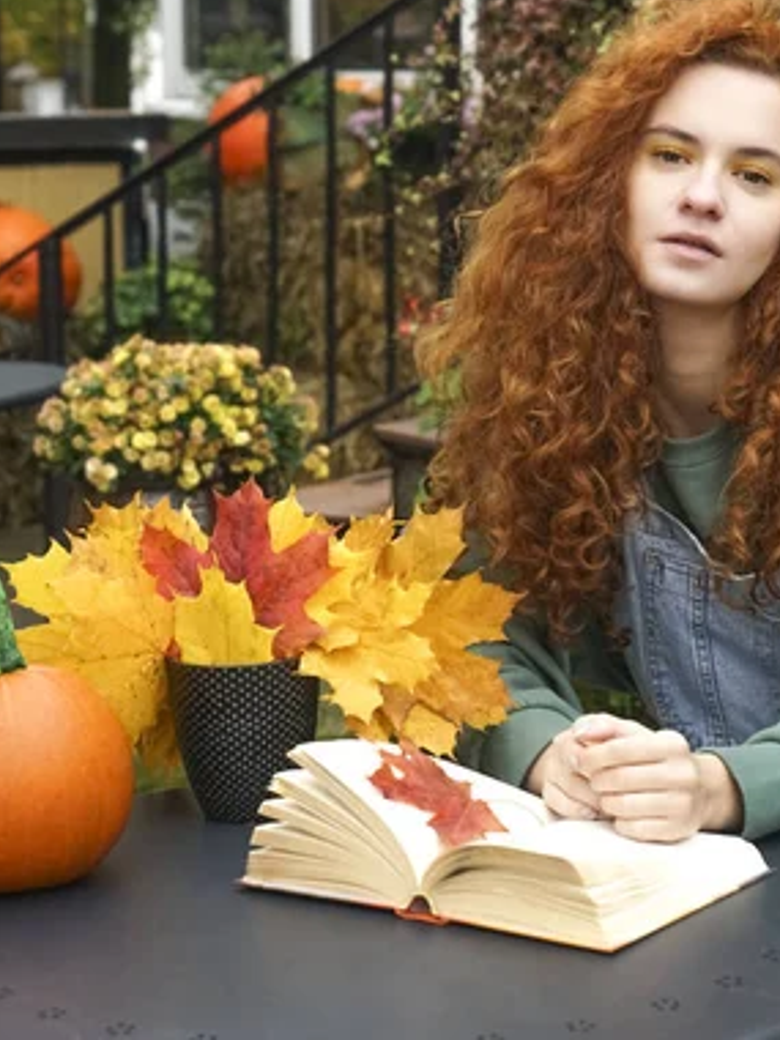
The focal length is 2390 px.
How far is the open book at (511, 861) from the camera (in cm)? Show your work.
Opposite edges: (269, 785), (762, 878)
Physical size ~ 35.8 cm
Size in the image = sqrt((762 - 269)**2 + (878 - 785)**2) = 502 px
Distance = focal length * physical size / size in the image = 2390 * 35.8 / 502 = 170.4 cm
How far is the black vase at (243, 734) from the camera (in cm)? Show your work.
Opposite edges: (240, 666), (240, 825)
Physical size ~ 12.7 cm
Size in the image = 825 - 666 = 159 px
Distance = focal length * physical size / size in the image = 2390 * 12.7 / 159 = 190.9 cm
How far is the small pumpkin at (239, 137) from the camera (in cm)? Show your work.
Opposite edges: (235, 82), (247, 181)
Physical size ~ 33.7 cm
Size in the image = sqrt((247 - 235)**2 + (181 - 82)**2) = 100 px
Distance = focal length * physical size / size in the image = 2390 * 33.7 / 100 = 805.4 cm
